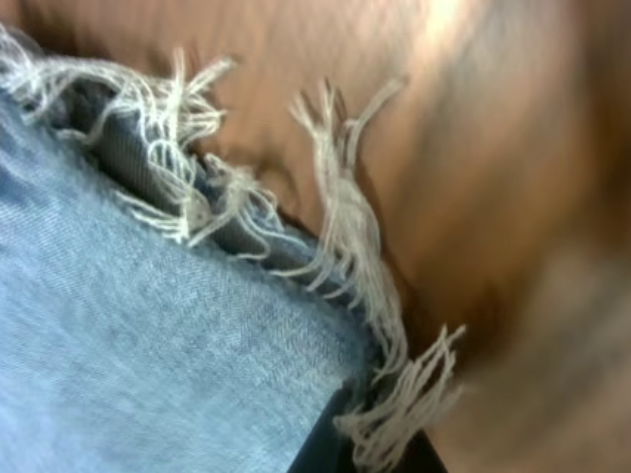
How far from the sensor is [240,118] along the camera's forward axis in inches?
3.04

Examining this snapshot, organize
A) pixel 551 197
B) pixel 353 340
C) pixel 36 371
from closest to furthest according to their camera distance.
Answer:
pixel 551 197 → pixel 353 340 → pixel 36 371

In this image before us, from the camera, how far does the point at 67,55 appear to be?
86mm

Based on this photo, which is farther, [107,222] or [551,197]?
[107,222]

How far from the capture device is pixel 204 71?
0.075 metres

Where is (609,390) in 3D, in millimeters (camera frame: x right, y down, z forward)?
(49, 26, 74)

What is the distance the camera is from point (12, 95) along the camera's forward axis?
0.306 ft

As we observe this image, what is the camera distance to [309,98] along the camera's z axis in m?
0.070

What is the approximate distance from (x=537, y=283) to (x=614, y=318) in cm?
1.3

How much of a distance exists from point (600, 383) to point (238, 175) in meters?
0.070

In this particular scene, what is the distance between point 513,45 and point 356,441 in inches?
2.29

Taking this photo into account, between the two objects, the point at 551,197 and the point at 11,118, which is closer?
the point at 551,197

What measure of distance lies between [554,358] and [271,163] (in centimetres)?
5.7

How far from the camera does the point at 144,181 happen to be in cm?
9.2

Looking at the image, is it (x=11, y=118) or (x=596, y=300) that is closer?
(x=596, y=300)

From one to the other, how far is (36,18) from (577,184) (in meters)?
0.089

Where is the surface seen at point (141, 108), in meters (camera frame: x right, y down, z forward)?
(-0.029, -0.021, 0.084)

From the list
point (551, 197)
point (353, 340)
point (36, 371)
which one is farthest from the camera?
point (36, 371)

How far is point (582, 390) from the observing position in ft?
0.251

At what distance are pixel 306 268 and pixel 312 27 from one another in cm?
3.9

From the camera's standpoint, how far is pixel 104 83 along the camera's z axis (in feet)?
0.279

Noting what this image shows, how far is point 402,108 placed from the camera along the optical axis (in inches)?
2.57

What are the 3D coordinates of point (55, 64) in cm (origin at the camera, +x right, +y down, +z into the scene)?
(-4.4, -2.9, 8.6)
